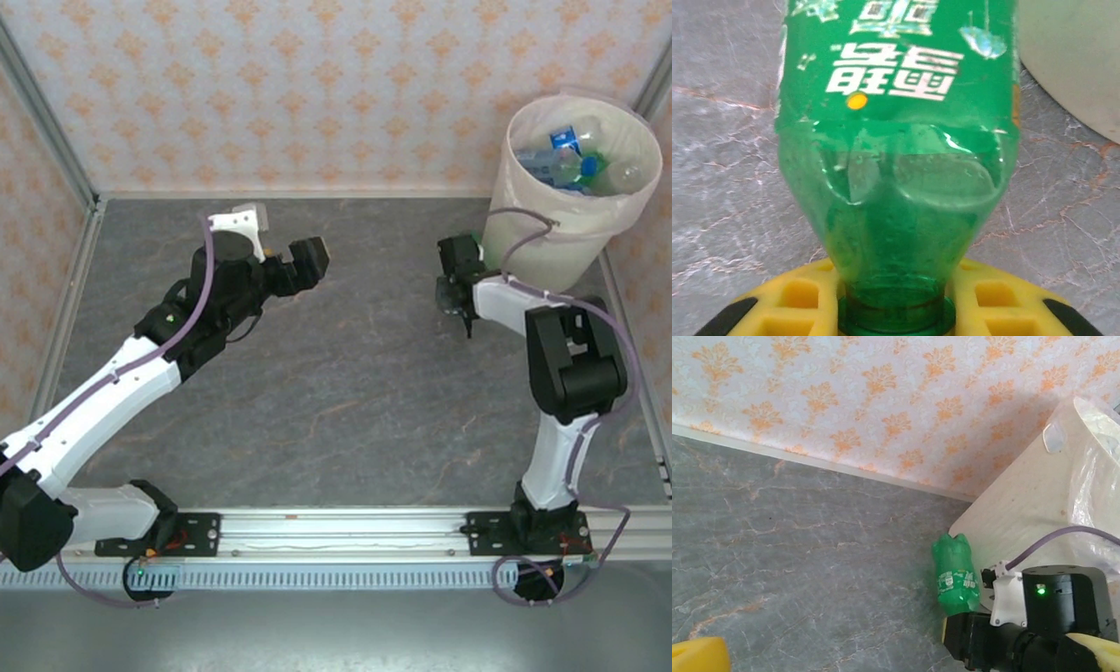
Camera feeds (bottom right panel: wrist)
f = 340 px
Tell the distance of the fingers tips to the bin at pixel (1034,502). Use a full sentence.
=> The bin at pixel (1034,502) is located 41.5 centimeters from the end effector's fingertips.
